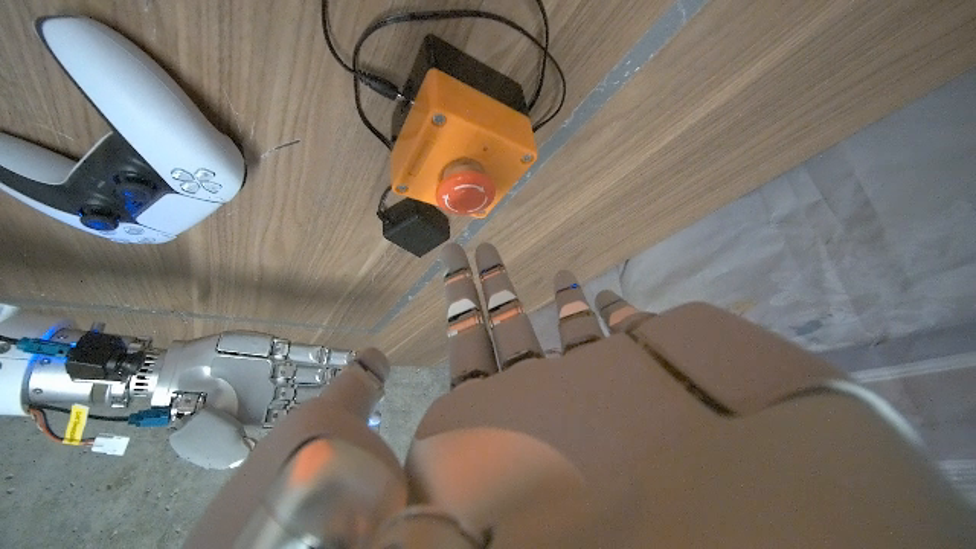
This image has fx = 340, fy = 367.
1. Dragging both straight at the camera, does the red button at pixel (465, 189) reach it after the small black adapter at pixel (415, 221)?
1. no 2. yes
1.
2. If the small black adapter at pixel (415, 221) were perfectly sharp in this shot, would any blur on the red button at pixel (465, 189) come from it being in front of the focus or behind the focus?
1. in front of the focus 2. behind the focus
1.
